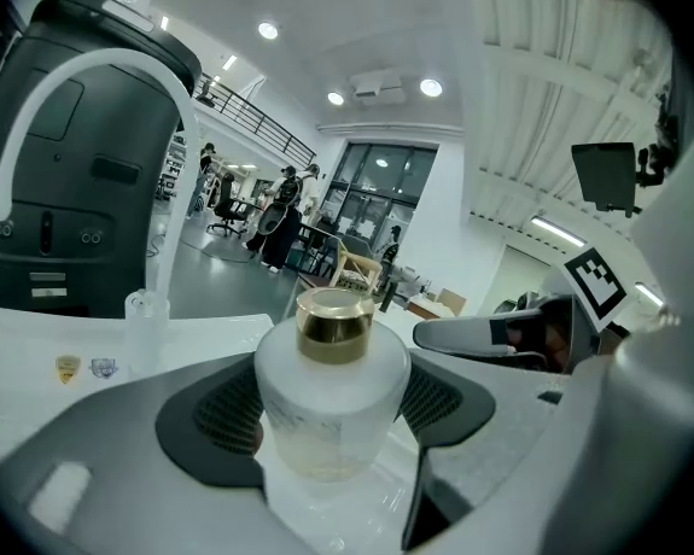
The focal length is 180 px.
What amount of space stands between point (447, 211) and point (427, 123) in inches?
101.08

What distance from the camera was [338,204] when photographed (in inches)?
231.04

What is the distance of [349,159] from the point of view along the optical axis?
18.671 ft

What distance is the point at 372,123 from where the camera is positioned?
450.2 cm

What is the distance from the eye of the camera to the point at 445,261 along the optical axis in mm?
4028

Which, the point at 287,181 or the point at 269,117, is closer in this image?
the point at 287,181

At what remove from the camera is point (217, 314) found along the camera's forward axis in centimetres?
105.4

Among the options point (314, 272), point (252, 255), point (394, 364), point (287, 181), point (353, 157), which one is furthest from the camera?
point (353, 157)

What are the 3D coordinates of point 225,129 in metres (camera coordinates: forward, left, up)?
(3.300, 3.153, 3.876)

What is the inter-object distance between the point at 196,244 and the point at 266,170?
428.6 centimetres

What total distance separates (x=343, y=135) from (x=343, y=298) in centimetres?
738.2

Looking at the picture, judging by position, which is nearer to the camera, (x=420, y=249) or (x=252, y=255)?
(x=252, y=255)

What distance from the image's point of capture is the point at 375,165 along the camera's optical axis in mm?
5236

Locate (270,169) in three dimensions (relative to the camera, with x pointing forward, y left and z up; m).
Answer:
(4.929, 2.388, 3.438)

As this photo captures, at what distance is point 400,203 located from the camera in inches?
192.20

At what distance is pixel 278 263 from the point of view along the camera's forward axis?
2342 mm

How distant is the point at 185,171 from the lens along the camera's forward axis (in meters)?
0.12

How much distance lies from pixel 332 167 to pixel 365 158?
3.839 feet

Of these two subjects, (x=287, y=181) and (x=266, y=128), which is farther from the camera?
(x=266, y=128)

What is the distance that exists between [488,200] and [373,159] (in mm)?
3854

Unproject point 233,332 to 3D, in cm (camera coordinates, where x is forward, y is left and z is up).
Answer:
(31.6, 22.2, -11.2)

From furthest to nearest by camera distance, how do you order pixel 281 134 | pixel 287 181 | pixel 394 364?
pixel 281 134 → pixel 287 181 → pixel 394 364

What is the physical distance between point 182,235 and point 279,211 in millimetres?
1380
